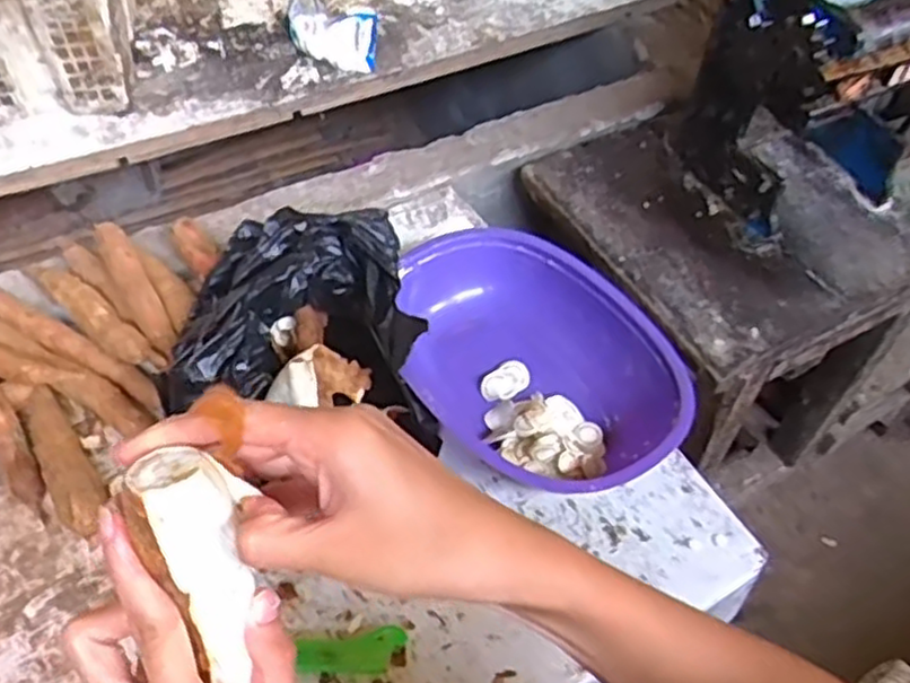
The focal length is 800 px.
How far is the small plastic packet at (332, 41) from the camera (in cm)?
98.6
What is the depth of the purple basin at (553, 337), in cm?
73.2
